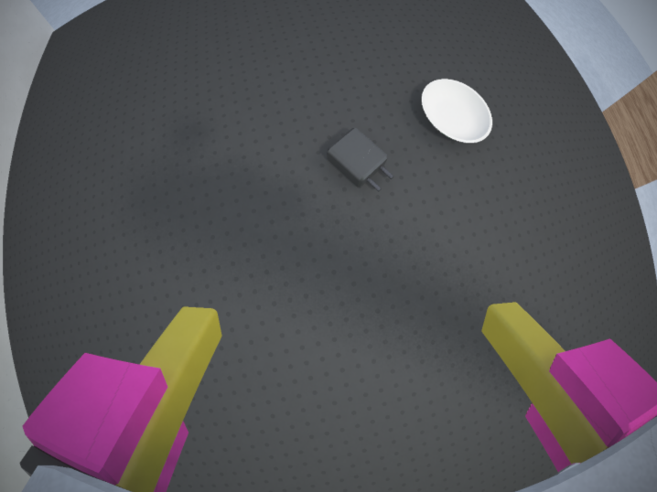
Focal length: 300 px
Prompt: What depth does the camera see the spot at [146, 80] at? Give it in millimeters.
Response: 314mm.

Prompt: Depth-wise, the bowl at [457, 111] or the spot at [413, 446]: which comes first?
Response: The spot at [413, 446] is closer.

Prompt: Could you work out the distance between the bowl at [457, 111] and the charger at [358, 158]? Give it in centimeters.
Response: Looks like 15.3cm.

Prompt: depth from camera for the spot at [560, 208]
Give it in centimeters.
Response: Around 30.3cm.

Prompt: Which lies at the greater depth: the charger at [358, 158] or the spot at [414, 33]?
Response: The spot at [414, 33] is the more distant one.

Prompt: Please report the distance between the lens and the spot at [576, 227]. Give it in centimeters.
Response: Around 30.0cm.

